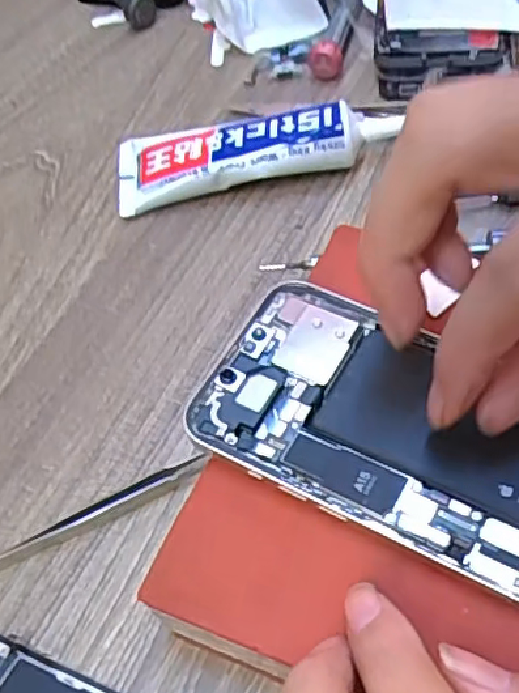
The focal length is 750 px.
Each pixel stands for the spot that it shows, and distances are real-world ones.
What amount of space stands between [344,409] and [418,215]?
0.071 m

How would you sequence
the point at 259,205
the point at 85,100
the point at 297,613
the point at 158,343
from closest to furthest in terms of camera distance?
the point at 297,613, the point at 158,343, the point at 259,205, the point at 85,100

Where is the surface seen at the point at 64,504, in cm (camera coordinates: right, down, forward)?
(-7.4, 6.0, 28.5)

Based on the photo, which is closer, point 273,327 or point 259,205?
point 273,327

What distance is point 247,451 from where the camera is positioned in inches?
9.28

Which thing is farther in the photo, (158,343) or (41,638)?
(158,343)

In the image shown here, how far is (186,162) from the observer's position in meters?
0.359

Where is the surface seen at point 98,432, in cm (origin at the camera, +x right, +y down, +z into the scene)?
(-6.4, 3.5, 30.2)

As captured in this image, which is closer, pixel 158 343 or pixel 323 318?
pixel 323 318

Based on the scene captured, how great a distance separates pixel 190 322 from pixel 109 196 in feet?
0.290

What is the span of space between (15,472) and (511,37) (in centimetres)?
31.6

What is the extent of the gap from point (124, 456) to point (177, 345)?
0.179 feet

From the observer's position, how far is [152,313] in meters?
0.335

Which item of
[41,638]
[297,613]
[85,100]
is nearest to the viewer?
[297,613]

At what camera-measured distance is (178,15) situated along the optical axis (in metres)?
0.459

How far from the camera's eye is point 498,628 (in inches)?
7.87

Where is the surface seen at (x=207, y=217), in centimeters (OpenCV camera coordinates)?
(-2.4, -5.9, 36.3)

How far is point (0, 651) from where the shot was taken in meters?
0.255

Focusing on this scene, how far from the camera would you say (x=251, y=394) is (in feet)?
0.811

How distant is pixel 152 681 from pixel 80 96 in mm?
312

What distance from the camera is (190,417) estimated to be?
245 mm

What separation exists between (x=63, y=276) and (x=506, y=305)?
0.226 m

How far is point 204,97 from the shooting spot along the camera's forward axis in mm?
414
